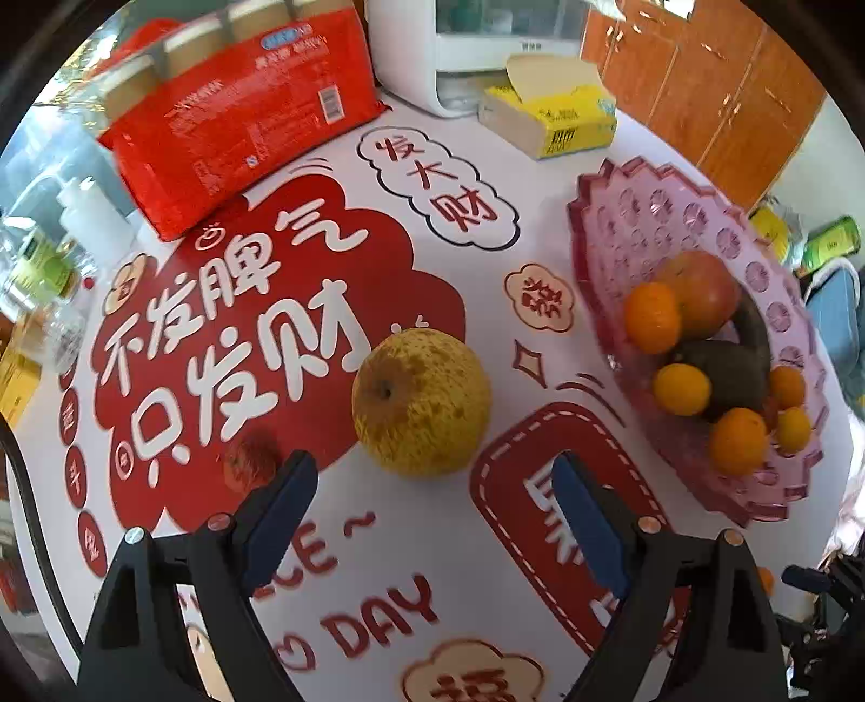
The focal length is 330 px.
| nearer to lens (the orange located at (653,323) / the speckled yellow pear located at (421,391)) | speckled yellow pear |
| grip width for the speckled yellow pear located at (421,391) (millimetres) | 63 |
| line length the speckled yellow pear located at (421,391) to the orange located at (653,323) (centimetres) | 13.9 |
